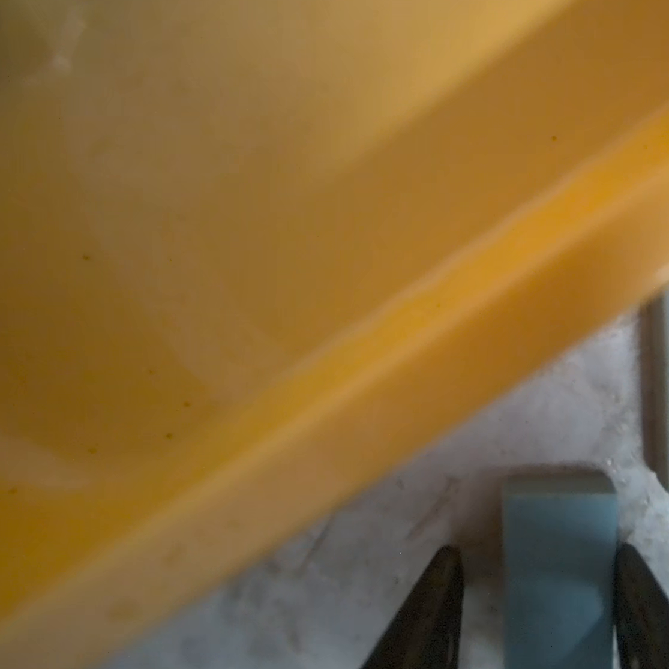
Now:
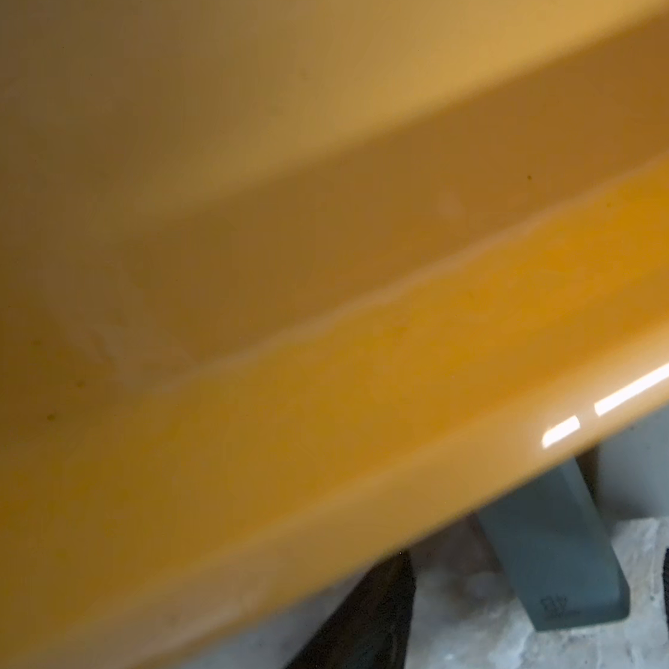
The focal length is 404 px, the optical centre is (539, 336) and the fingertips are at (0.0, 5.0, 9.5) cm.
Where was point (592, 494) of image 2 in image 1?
[657, 473]
